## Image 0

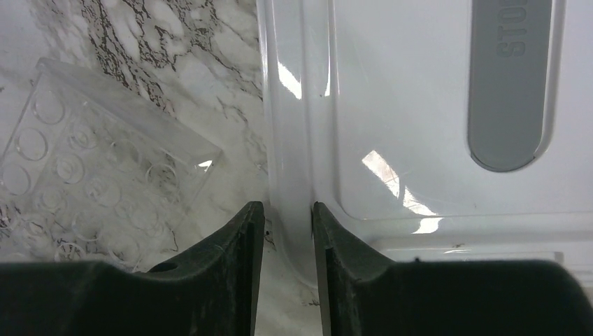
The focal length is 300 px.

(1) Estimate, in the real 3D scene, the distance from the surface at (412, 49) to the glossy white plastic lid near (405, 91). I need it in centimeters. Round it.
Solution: 2 cm
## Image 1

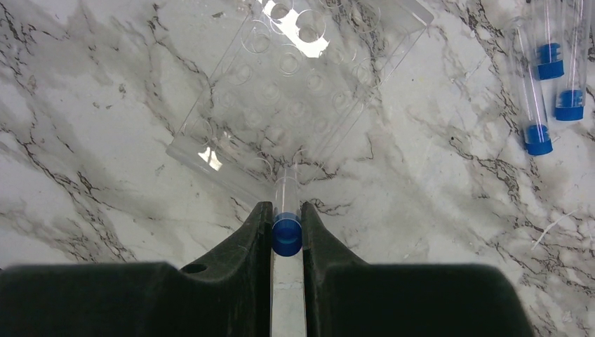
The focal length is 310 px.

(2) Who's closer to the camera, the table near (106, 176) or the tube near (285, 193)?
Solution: the tube
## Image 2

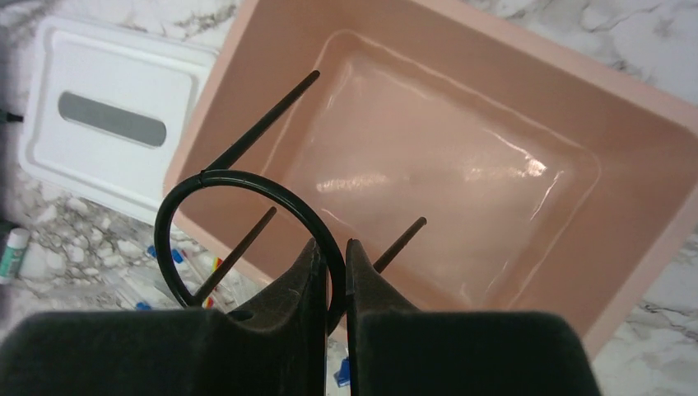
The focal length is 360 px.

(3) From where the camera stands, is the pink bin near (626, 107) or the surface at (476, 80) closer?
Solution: the pink bin near (626, 107)
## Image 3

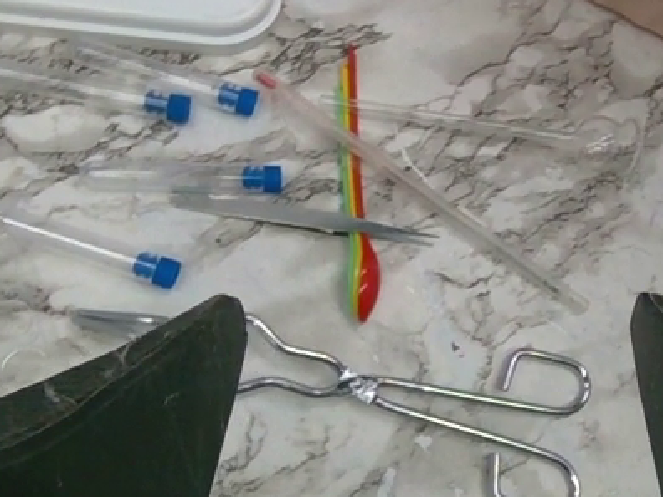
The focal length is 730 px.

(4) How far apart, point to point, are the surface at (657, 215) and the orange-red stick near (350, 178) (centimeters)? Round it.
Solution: 18 cm
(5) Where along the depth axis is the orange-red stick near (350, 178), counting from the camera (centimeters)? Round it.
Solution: 36 cm
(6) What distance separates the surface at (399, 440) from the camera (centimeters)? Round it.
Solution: 33 cm
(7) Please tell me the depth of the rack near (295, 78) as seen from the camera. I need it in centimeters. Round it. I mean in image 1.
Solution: 18 cm
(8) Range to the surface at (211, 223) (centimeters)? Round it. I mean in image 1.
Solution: 21 cm
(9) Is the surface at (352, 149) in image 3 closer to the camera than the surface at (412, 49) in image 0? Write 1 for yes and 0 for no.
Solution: 0
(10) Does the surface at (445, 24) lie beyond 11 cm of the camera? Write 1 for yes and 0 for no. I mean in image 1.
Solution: 1
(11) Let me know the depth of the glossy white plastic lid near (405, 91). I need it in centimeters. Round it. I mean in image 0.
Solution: 15 cm
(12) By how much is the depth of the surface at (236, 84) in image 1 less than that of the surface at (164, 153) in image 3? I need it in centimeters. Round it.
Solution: 16 cm
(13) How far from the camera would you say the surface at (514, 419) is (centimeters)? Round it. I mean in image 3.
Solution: 34 cm
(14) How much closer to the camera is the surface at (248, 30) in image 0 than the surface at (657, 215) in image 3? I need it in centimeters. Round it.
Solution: 24 cm
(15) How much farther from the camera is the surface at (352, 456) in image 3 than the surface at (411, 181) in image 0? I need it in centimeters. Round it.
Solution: 17 cm
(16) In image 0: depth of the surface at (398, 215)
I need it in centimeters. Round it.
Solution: 16 cm
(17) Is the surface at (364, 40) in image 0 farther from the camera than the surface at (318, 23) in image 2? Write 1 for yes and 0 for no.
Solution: 0
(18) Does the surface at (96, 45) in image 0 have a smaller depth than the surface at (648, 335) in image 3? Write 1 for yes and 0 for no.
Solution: 0
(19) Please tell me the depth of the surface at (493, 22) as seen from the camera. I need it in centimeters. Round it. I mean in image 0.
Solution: 14 cm
